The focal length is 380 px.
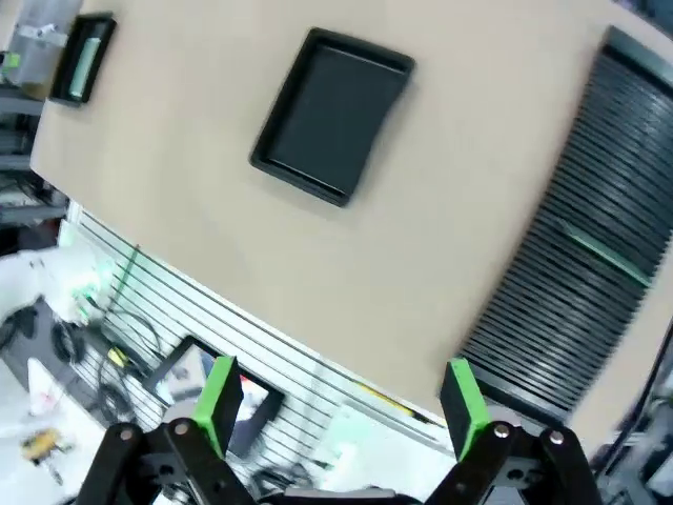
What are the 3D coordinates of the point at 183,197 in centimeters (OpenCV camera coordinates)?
(-22.2, -9.5, 51.1)

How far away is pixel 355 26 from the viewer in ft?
1.332

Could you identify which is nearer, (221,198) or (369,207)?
(369,207)

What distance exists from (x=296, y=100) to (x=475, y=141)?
0.224 meters

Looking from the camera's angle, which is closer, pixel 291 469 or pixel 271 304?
pixel 271 304

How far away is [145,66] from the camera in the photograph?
503mm

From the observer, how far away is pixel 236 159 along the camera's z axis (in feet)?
1.568

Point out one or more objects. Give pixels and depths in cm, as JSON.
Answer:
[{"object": "racked BCB", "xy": [604, 253], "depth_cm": 34.7}, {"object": "empty tray", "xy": [334, 115], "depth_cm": 43.2}]

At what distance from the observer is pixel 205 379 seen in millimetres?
650

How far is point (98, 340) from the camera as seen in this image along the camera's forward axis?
0.745 metres

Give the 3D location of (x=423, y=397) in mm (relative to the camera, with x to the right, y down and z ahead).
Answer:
(111, 171, 451)

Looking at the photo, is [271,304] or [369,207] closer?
[369,207]

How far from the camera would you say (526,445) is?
8.8 cm

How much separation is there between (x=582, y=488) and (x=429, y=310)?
1.228 feet

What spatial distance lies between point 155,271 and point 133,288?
0.083 m

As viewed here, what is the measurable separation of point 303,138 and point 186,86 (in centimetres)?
21.4

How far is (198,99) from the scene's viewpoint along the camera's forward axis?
1.584 ft

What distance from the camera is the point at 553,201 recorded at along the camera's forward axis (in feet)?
1.175
